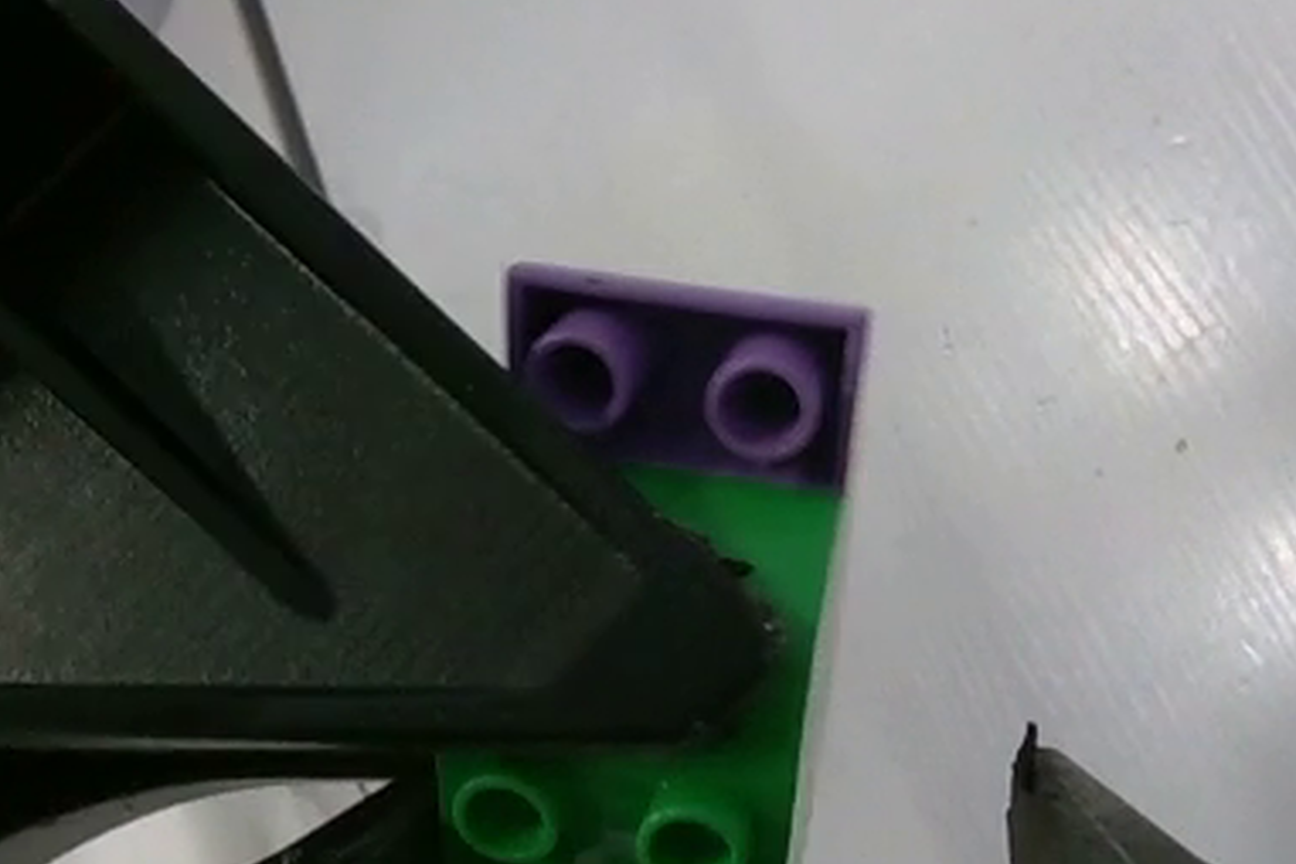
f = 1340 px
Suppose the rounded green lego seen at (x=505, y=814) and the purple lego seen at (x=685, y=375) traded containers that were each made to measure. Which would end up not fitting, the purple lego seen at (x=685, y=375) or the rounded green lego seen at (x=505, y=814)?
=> the purple lego
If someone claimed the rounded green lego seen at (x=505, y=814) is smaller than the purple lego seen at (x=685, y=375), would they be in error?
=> no
